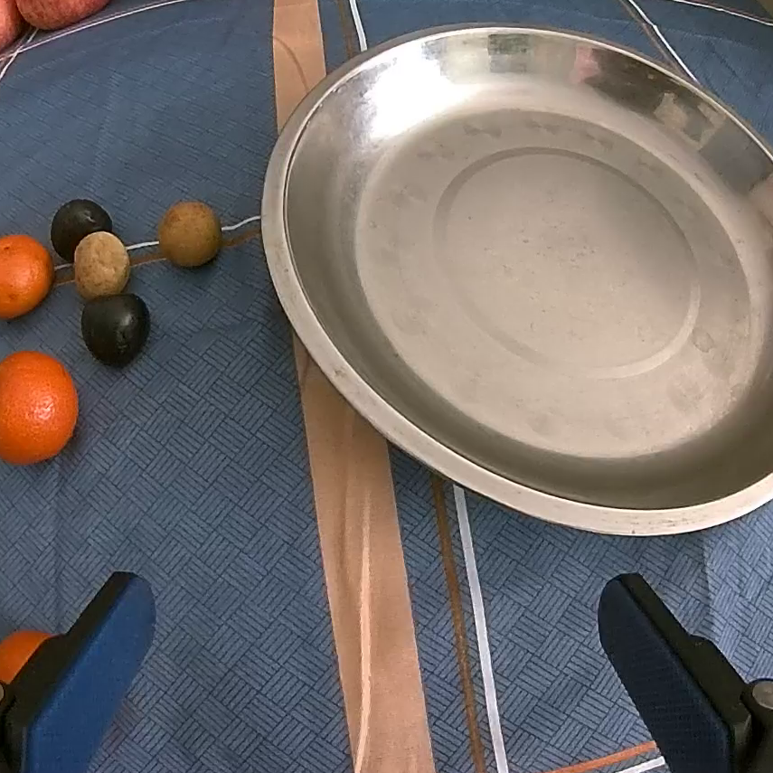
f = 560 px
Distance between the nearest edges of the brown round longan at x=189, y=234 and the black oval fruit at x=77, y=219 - 3.1 centimeters
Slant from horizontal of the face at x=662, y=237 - 1°
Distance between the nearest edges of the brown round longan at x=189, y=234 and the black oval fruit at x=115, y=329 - 2.0 centimeters
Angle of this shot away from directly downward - 22°
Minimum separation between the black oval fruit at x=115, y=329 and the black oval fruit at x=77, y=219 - 3.6 centimeters
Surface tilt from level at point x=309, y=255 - 58°
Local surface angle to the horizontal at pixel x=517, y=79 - 51°
